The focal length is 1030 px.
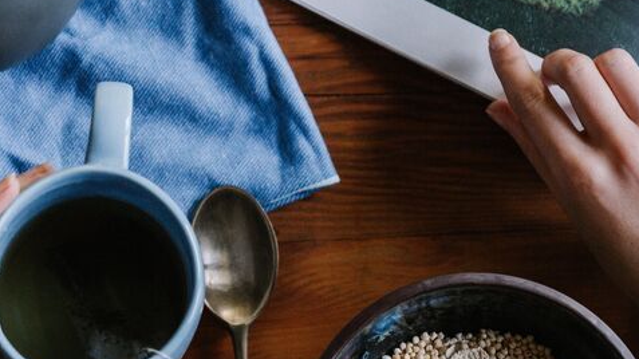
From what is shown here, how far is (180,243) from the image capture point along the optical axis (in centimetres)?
60

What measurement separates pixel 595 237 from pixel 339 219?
182 millimetres

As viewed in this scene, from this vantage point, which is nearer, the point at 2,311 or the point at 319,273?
the point at 2,311

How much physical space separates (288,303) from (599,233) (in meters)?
0.22

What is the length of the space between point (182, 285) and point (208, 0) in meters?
0.22

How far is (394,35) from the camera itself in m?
0.74

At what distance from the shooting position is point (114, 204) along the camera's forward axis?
0.62 m

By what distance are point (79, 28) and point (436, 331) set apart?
12.6 inches

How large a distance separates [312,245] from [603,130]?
0.72 ft

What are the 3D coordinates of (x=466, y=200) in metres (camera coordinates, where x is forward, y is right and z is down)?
(0.74, 0.11, 0.01)

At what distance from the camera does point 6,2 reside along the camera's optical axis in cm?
61

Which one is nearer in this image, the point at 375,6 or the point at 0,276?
the point at 0,276

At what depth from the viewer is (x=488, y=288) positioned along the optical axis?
621 millimetres

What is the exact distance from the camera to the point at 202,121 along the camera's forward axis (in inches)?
28.7

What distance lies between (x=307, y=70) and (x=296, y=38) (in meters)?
0.03

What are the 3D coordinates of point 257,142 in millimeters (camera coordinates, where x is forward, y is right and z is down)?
(728, -42, -26)

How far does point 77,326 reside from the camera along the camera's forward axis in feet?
2.09

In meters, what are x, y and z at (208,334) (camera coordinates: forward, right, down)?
(0.72, -0.08, 0.11)

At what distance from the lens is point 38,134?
2.37 feet

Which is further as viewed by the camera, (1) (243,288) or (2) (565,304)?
(1) (243,288)

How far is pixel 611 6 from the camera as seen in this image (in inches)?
28.9
